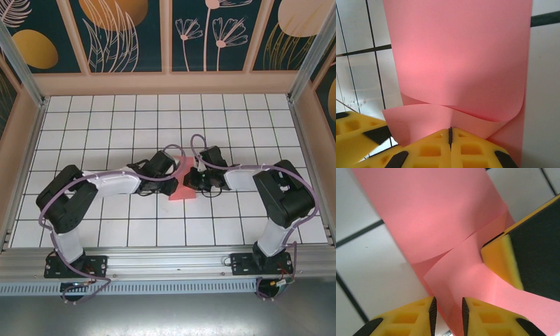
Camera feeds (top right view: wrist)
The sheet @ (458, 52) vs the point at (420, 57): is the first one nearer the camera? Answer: yes
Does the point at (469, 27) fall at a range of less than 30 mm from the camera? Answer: no
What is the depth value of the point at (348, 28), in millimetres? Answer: 182 mm
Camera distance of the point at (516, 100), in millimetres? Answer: 64 mm
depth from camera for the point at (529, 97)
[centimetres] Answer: 6.0 cm
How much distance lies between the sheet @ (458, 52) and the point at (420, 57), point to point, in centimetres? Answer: 3.3 cm
